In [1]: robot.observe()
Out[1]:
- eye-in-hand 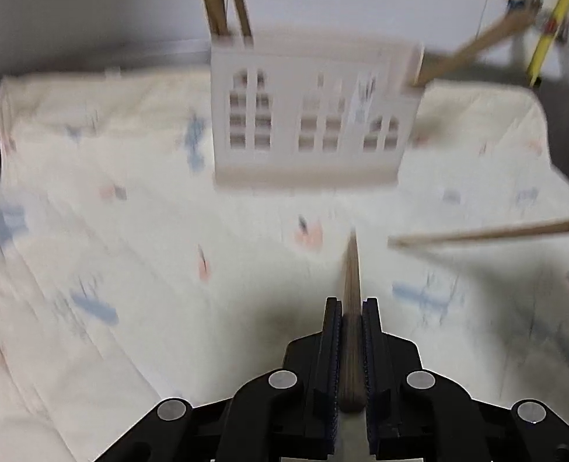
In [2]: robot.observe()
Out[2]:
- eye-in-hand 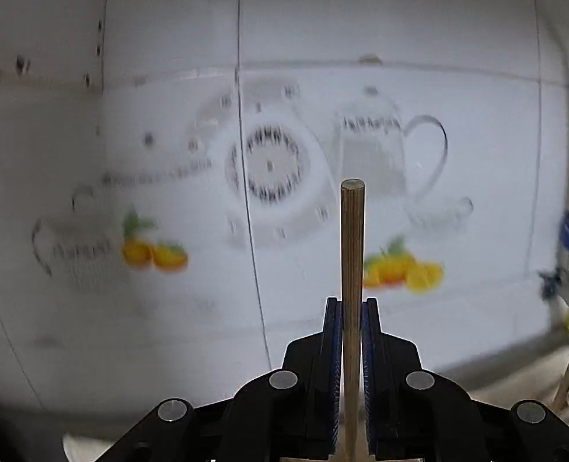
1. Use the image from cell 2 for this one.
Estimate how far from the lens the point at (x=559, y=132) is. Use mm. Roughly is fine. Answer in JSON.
{"value_mm": 330}
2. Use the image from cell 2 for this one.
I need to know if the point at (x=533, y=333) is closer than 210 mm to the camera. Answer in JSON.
{"value": false}
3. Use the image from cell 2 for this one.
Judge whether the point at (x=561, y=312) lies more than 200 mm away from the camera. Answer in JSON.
{"value": true}
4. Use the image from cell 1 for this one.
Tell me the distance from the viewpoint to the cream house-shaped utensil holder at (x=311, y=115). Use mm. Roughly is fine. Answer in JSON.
{"value_mm": 298}
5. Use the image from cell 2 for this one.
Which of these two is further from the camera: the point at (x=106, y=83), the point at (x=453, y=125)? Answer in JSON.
{"value": "point at (x=453, y=125)"}
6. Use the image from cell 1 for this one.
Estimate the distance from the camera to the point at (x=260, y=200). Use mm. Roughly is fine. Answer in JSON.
{"value_mm": 339}
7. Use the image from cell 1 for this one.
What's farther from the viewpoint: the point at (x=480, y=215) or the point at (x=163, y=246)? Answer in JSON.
{"value": "point at (x=480, y=215)"}
